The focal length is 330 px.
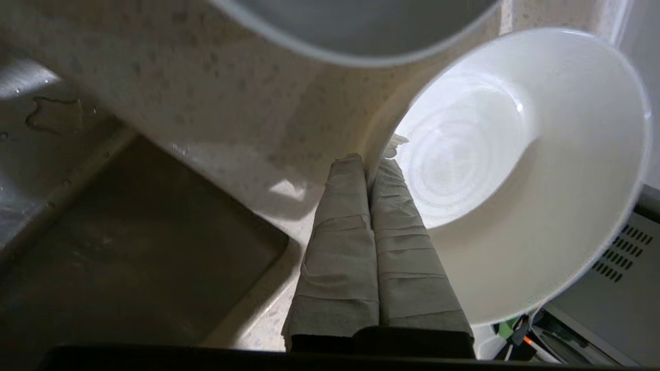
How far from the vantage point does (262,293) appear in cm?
17.7

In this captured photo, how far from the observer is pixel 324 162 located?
161 mm

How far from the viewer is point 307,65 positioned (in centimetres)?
13.6
